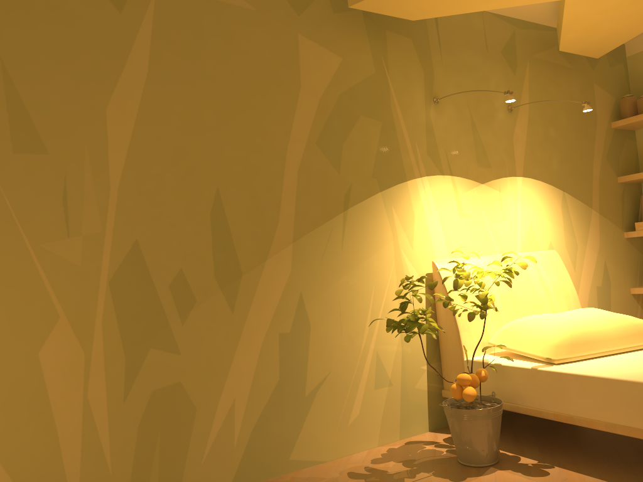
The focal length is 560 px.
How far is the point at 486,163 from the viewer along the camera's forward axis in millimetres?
3323

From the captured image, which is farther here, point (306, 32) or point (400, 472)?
point (306, 32)

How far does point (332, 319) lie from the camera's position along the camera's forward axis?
2.68 m

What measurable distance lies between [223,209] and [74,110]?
2.31 feet

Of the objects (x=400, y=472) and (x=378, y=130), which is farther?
(x=378, y=130)

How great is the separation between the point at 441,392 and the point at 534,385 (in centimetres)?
64

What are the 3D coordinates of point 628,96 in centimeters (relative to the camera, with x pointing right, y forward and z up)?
(220, 398, 104)

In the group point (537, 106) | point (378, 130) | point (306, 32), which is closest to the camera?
point (306, 32)

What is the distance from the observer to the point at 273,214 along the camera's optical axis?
2566 mm

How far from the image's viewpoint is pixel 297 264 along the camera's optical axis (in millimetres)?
2606

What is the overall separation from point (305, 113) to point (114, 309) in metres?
1.26

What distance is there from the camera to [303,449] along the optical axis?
8.32ft

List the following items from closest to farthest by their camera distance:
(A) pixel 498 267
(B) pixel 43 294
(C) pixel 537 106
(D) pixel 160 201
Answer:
1. (B) pixel 43 294
2. (D) pixel 160 201
3. (A) pixel 498 267
4. (C) pixel 537 106

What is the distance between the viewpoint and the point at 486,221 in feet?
10.8

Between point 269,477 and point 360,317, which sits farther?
point 360,317

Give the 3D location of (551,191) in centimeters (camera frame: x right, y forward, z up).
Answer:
(149, 361, 32)

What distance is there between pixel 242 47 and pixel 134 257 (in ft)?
3.55

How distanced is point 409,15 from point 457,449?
212 cm

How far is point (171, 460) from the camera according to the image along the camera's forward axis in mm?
2232

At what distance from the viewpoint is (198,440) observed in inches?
90.3

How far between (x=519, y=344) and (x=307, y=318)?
1029 millimetres

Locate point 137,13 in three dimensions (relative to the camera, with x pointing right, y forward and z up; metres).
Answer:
(-0.77, 2.33, 0.95)

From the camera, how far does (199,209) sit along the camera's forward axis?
2.39 metres
